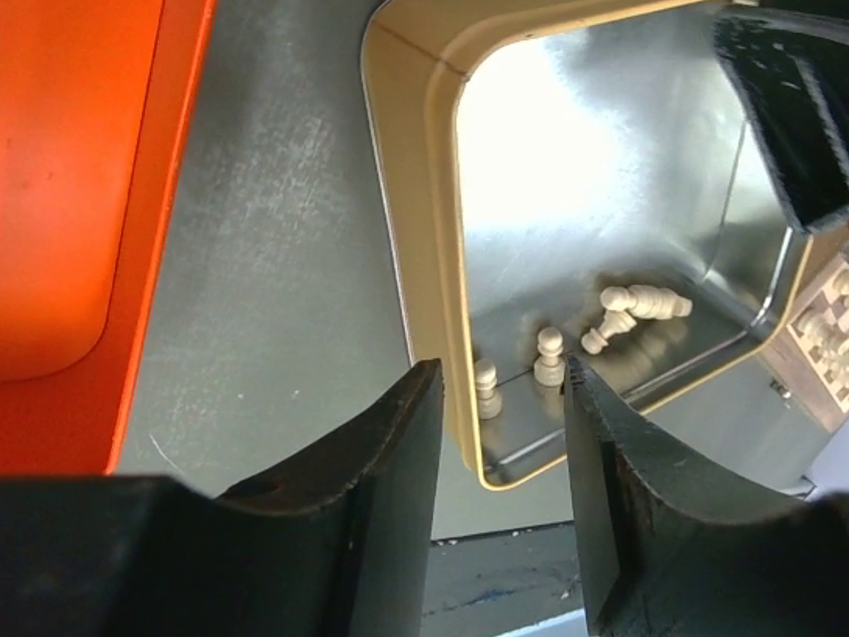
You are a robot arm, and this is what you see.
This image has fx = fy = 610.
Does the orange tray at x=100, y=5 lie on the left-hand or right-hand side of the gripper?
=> left
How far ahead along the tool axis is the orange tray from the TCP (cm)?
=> 6.0 cm
